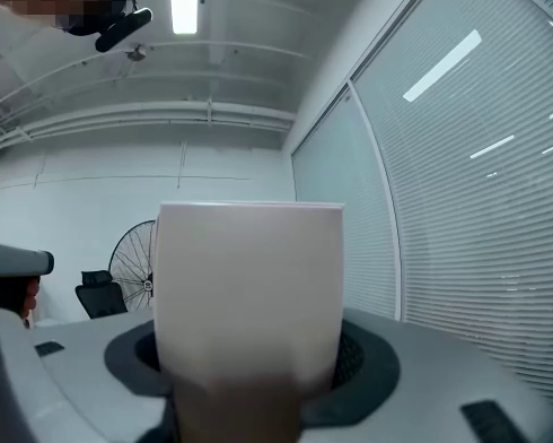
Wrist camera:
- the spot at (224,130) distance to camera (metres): 2.22
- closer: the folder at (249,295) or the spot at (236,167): folder at (249,295)
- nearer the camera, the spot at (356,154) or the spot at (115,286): spot at (356,154)
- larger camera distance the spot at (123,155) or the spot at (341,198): spot at (123,155)
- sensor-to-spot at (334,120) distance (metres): 1.29
